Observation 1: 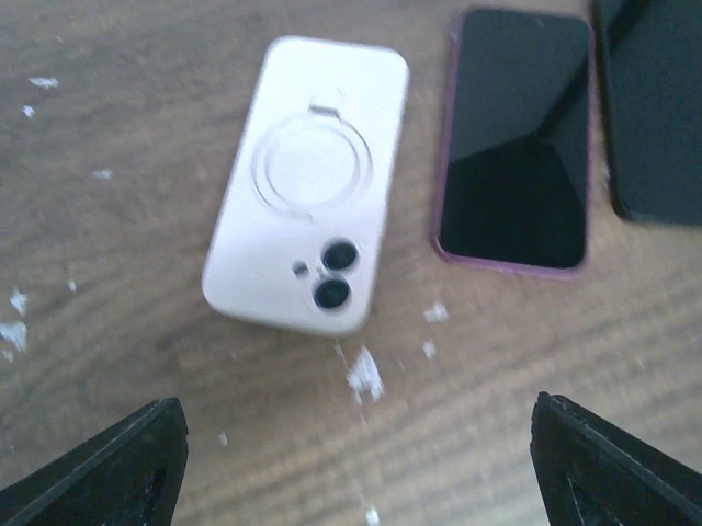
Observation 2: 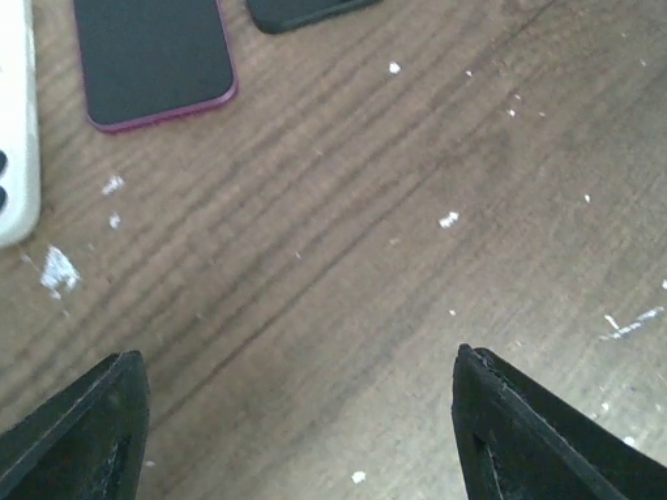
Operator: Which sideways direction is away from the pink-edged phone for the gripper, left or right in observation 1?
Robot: left
